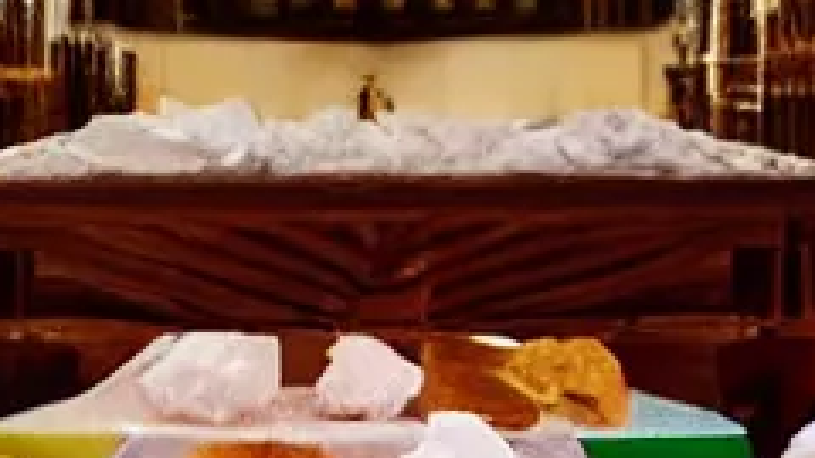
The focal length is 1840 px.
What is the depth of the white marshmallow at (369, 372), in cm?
155.3
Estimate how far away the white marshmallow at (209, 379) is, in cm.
152.4
